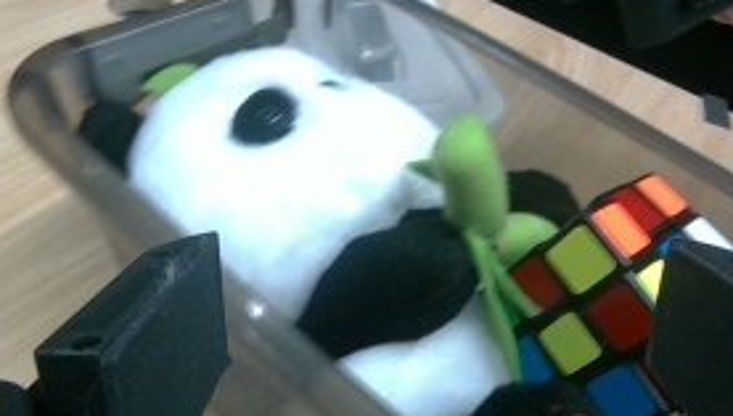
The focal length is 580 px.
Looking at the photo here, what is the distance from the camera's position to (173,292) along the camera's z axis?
7.8 centimetres

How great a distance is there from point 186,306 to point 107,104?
151 mm

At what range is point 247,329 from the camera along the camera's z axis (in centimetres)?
14.2

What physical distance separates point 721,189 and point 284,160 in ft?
0.526

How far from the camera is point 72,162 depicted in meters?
0.177

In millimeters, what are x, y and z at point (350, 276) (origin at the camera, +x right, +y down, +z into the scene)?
(-5, 21, 170)

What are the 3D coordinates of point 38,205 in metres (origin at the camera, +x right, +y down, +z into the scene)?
(-0.175, -0.001, 0.313)

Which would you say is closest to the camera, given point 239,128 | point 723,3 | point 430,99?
point 239,128

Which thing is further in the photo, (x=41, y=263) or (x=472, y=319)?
(x=41, y=263)

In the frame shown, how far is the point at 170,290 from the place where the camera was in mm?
78

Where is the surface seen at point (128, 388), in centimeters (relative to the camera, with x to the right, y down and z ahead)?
(-2.8, 2.1, 6.6)

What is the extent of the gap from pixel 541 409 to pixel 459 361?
29 mm

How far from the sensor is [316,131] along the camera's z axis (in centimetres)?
19.1

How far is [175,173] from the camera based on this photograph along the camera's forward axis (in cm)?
18.8

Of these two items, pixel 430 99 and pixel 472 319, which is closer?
pixel 472 319

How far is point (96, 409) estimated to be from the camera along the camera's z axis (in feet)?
0.209

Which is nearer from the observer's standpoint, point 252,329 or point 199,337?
point 199,337

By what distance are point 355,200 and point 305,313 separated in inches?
1.50

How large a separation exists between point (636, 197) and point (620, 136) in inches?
2.95

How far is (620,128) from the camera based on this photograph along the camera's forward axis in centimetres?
22.7

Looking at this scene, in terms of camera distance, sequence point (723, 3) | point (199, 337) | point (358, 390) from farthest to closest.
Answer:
point (723, 3)
point (358, 390)
point (199, 337)

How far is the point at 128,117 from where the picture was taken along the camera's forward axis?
208mm

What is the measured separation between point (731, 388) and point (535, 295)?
0.290 ft
